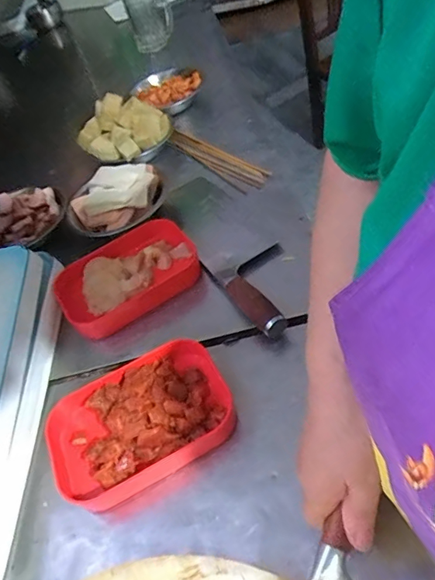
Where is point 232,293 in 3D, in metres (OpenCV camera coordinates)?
(0.019, 0.004, 0.565)

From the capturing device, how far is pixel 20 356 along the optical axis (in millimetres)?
531

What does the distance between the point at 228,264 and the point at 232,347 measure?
119 millimetres

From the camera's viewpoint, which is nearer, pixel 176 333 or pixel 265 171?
pixel 176 333

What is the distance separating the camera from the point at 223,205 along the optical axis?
698 mm

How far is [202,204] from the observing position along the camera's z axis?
0.710 metres

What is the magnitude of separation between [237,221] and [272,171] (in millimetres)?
123

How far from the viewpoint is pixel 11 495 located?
0.470 meters

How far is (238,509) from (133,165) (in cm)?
53.3

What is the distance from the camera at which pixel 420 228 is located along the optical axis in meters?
0.195

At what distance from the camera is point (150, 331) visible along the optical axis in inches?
22.93

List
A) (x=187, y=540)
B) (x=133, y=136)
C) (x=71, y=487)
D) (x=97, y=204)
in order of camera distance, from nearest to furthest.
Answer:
(x=187, y=540) → (x=71, y=487) → (x=97, y=204) → (x=133, y=136)

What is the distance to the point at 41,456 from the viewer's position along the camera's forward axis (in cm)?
49.2

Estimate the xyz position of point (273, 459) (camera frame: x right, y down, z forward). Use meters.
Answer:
(0.054, 0.165, 0.439)

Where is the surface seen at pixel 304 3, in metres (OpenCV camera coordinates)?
(0.350, -1.149, 1.808)

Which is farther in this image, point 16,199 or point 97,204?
point 16,199

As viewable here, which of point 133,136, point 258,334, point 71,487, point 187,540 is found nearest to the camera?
point 187,540

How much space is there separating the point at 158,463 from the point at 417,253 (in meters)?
0.326

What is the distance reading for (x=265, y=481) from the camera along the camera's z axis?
42.9 centimetres

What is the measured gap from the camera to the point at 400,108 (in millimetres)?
195

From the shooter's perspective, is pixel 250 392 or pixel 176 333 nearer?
pixel 250 392

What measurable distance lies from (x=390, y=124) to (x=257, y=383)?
347mm

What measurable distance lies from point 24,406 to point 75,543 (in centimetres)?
15.9
